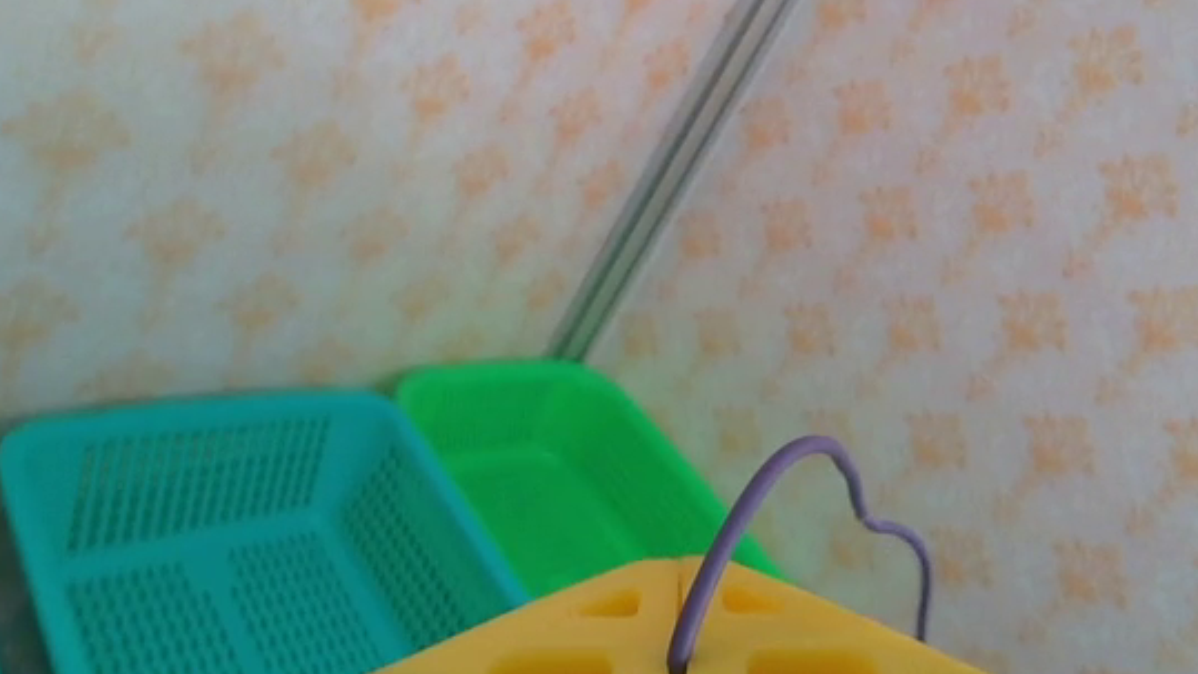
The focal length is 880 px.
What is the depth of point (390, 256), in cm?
68.1
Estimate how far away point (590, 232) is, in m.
0.842
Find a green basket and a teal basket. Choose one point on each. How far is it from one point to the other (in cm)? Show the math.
Green basket: at (572, 477), depth ≈ 89.0 cm
Teal basket: at (230, 554), depth ≈ 62.3 cm
Offset across the image ≈ 21.8 cm
Depth offset = 89.0 − 62.3 = 26.7 cm
Straight-line distance = √(offset across the image² + depth offset²) = √(21.8² + 26.7²) = 34.5 cm
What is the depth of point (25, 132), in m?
0.447
